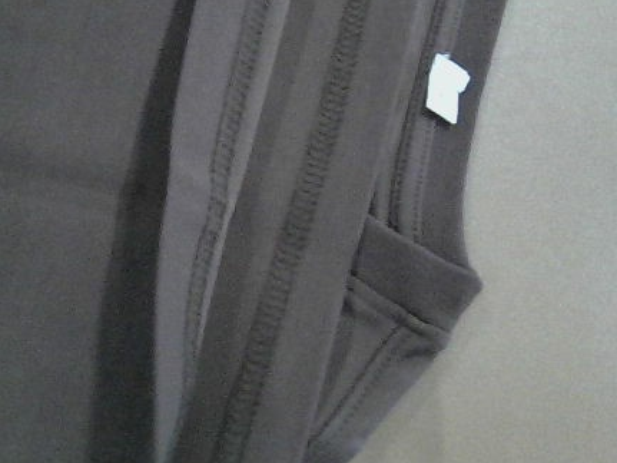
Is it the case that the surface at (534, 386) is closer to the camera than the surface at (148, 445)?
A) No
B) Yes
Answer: A
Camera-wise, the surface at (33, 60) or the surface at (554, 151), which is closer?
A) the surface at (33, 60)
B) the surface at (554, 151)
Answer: A
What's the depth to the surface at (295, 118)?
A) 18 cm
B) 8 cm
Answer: A
